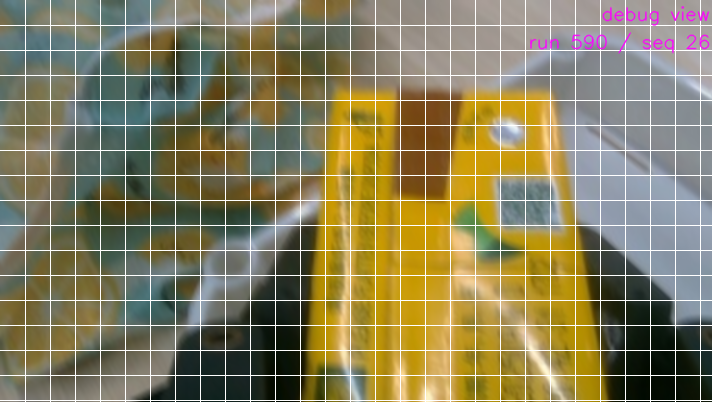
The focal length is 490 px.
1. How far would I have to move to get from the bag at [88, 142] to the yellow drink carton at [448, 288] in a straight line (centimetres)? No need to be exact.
11 centimetres
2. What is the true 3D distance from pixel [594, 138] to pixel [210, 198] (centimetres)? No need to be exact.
17 centimetres
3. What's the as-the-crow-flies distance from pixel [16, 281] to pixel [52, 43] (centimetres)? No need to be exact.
8 centimetres
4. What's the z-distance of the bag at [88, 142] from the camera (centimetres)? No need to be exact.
14 centimetres
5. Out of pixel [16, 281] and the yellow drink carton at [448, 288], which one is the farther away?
pixel [16, 281]
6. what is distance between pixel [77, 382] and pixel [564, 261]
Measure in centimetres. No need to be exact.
17 centimetres
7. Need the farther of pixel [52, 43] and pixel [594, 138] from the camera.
pixel [594, 138]
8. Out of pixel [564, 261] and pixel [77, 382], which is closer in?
pixel [564, 261]
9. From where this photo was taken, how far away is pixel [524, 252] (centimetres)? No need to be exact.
7 centimetres
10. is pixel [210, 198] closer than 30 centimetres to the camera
yes
